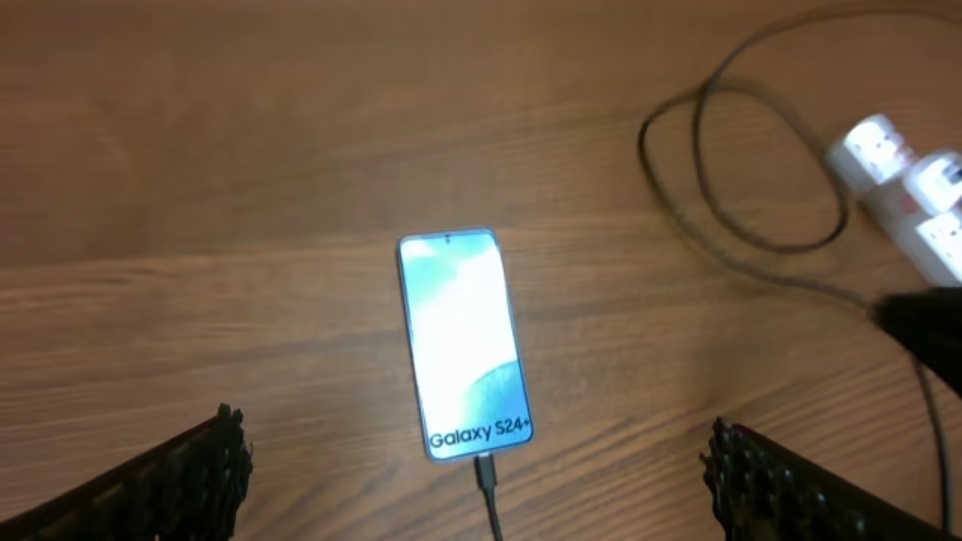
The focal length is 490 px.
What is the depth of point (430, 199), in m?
0.380
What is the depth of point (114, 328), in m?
0.306
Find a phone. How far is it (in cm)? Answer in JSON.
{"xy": [466, 355], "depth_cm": 34.3}
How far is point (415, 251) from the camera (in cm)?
35.5
